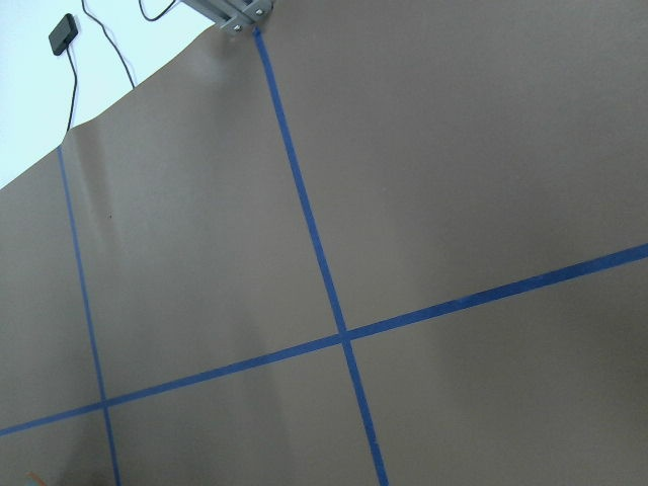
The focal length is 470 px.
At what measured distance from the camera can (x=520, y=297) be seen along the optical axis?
0.394 meters

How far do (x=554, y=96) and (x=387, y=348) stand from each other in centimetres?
26.7

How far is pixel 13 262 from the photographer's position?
2.578 ft

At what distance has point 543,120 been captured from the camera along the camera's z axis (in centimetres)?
39.0

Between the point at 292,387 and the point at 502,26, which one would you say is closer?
the point at 502,26

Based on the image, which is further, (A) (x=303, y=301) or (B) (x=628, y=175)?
(A) (x=303, y=301)

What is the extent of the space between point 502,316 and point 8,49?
1.173 m

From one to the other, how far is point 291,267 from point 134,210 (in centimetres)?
26.9

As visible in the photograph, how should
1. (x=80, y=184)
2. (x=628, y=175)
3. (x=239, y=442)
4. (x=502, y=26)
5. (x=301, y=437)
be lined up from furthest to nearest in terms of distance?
(x=80, y=184) → (x=239, y=442) → (x=301, y=437) → (x=502, y=26) → (x=628, y=175)

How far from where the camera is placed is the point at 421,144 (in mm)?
442

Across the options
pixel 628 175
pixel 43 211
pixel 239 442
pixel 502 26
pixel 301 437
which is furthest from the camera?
pixel 43 211

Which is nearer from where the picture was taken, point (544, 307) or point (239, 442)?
point (544, 307)

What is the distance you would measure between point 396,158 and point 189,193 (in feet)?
0.905

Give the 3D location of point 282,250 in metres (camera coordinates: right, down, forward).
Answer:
(-0.046, 0.010, 0.517)

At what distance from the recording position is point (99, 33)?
0.856 meters

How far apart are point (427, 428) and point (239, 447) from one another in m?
0.230

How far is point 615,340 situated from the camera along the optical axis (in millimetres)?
360

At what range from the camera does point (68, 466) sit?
69.4cm

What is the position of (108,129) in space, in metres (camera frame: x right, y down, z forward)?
(-0.310, -0.162, 0.672)

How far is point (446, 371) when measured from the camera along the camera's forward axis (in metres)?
0.424

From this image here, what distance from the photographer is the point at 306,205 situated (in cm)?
50.4

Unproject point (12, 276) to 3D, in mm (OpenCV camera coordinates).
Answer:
(-526, 60, 786)

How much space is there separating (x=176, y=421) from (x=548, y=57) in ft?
1.869
